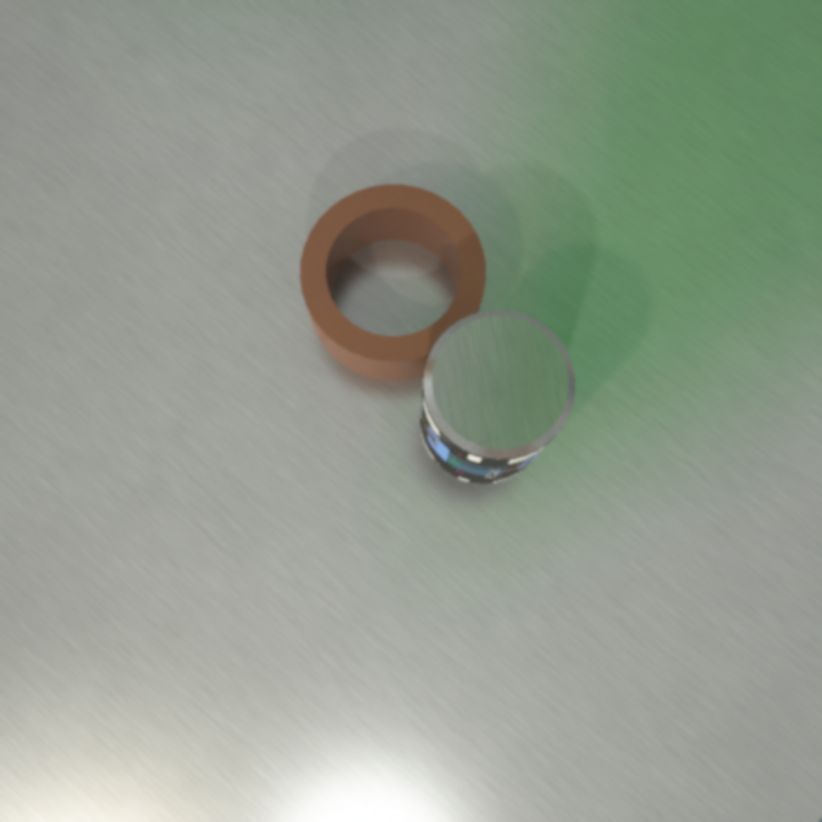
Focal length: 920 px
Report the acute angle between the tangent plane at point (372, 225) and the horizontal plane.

90°.

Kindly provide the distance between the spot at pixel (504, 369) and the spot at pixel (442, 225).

12.0 cm.

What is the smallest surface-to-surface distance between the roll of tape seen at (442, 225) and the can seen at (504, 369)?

0.5 cm.

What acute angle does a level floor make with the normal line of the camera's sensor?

79°.

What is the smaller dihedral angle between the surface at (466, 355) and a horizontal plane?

0°.

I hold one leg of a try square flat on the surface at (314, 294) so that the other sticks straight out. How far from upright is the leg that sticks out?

0°.

